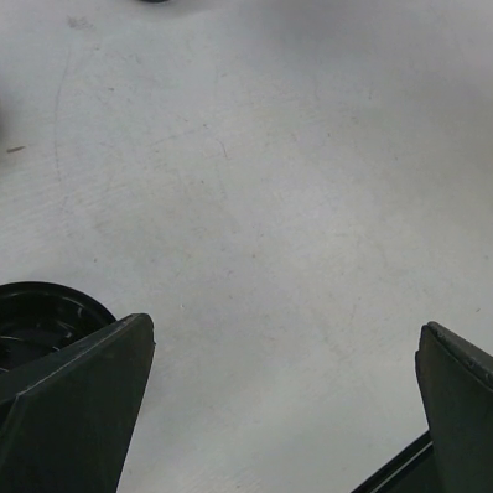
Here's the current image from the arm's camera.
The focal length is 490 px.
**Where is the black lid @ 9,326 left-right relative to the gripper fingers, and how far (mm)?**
157 millimetres to the left

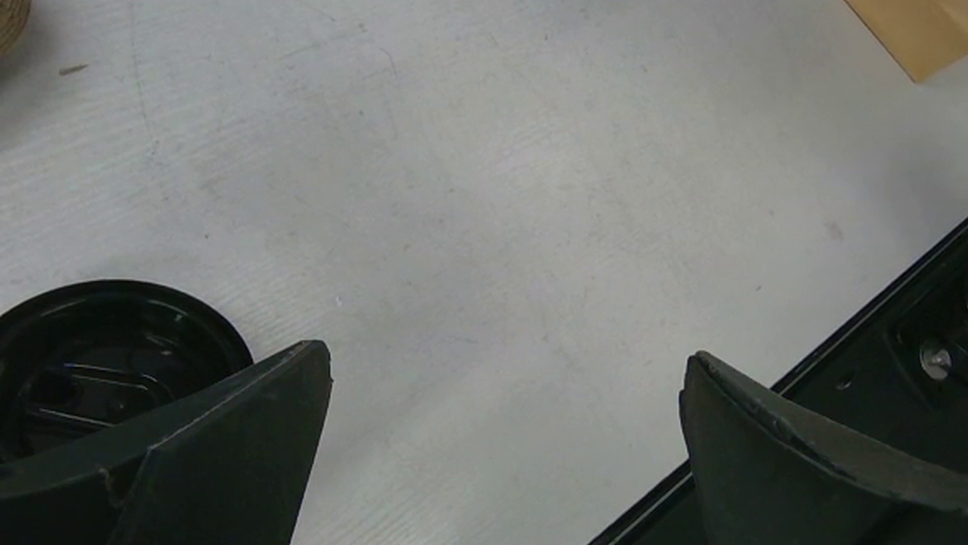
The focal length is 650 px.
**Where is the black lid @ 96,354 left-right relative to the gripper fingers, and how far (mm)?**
157 millimetres to the left

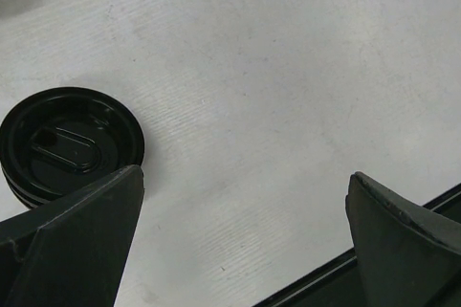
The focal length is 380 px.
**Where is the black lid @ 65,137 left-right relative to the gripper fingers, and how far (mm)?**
131 millimetres to the left

